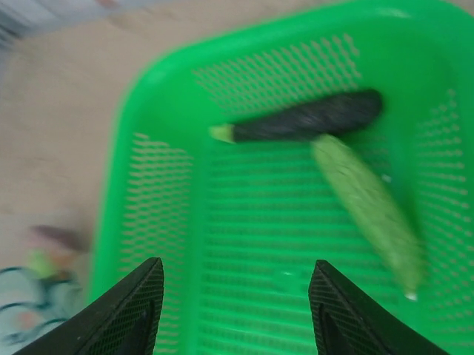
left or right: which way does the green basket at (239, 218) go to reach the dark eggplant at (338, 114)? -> Right.
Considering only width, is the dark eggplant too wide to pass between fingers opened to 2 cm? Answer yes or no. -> Yes.
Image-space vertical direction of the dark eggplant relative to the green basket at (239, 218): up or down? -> Up.
